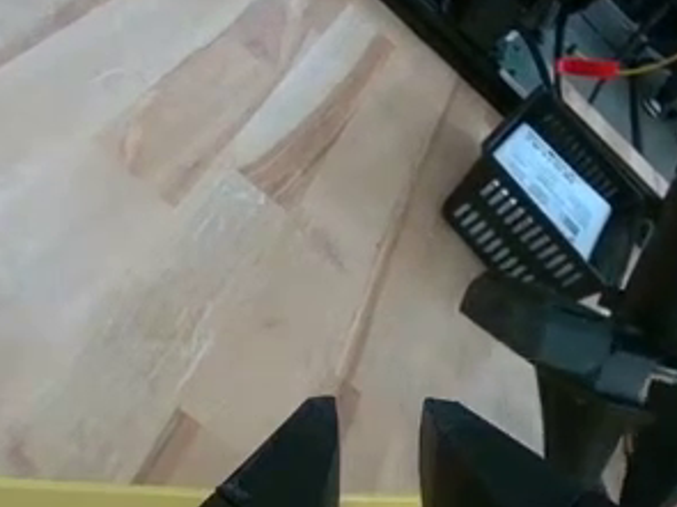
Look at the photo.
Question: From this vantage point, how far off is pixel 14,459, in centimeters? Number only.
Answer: 21.5

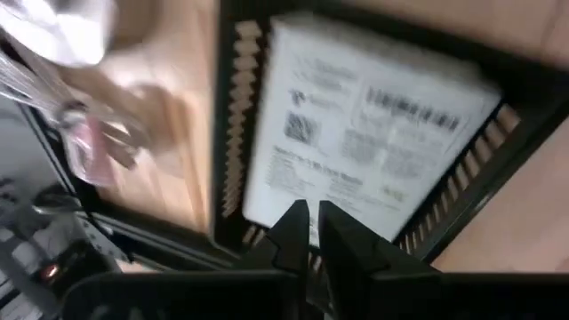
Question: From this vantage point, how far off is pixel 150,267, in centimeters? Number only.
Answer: 33.9

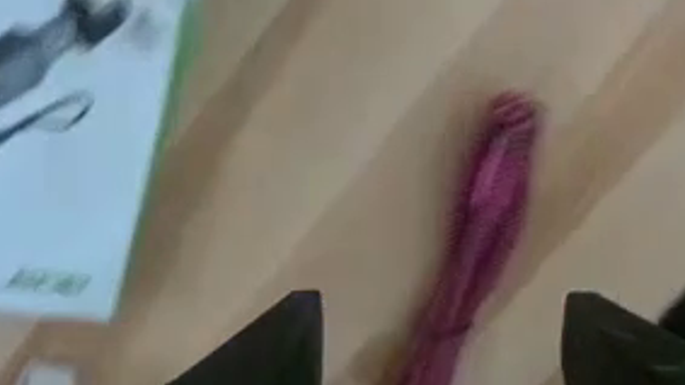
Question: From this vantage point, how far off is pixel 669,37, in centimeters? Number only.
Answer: 24.0

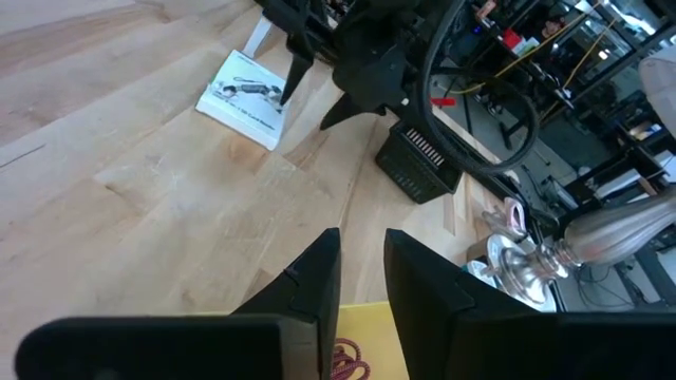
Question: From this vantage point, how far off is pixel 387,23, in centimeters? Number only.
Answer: 28.8

